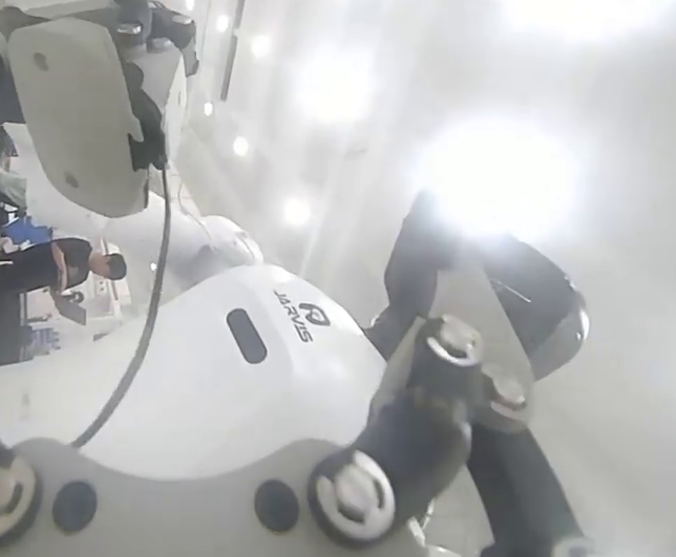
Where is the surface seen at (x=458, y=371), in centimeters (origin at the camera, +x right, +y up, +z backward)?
(1.8, -1.4, -9.3)

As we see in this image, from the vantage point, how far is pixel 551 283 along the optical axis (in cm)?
64.9

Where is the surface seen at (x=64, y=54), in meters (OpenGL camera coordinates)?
(-0.067, 0.056, -0.096)

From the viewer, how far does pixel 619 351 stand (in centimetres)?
509.6

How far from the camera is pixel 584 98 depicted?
4.699 meters

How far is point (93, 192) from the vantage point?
4.87 inches

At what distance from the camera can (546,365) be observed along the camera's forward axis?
0.684m

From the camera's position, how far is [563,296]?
25.43 inches

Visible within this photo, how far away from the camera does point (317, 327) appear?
20.52 inches

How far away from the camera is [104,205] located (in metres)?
0.125

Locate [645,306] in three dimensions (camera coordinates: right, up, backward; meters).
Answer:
(2.314, -0.096, -4.900)

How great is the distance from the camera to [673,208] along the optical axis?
15.123ft

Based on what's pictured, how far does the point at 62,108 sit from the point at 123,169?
0.024 metres
